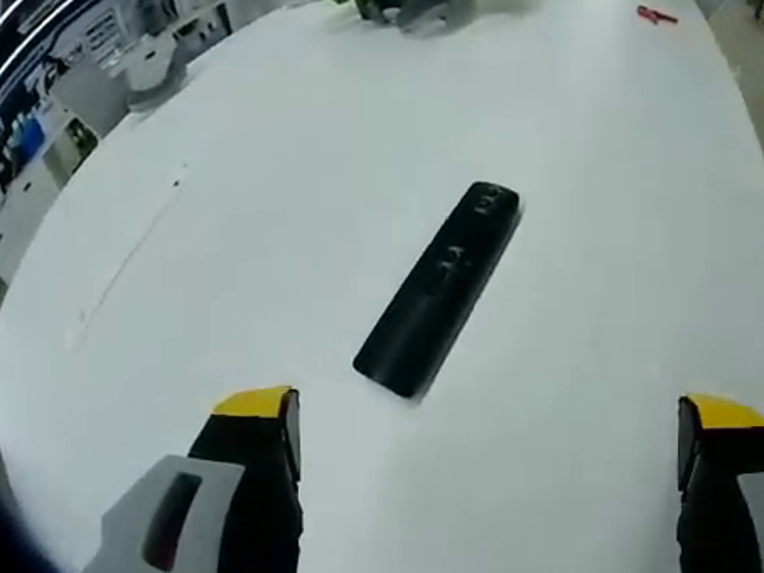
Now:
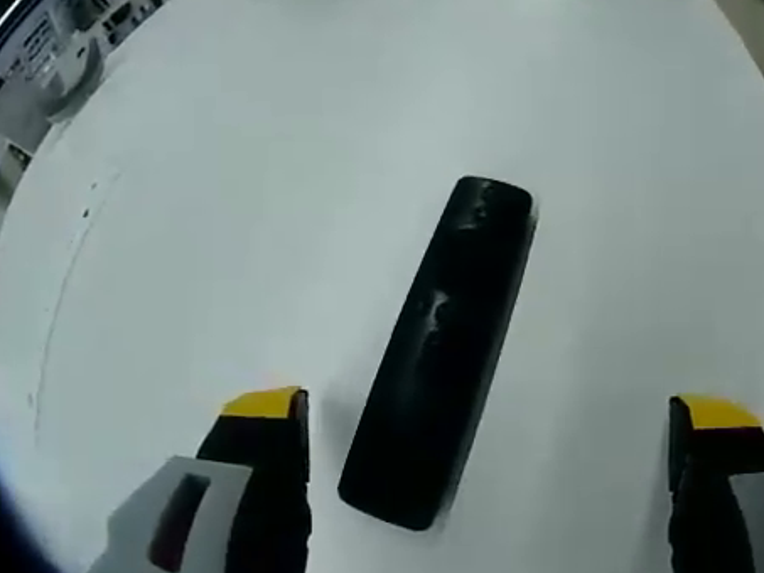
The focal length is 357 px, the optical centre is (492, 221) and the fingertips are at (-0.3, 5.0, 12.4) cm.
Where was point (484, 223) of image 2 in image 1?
[480, 217]
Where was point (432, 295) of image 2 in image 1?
[431, 272]
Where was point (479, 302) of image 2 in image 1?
[461, 277]
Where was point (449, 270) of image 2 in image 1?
[445, 253]
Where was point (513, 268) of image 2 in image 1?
[493, 252]
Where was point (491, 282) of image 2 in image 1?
[474, 262]
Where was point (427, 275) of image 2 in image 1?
[428, 258]
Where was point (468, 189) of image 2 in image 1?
[474, 193]
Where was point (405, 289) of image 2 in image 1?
[410, 269]
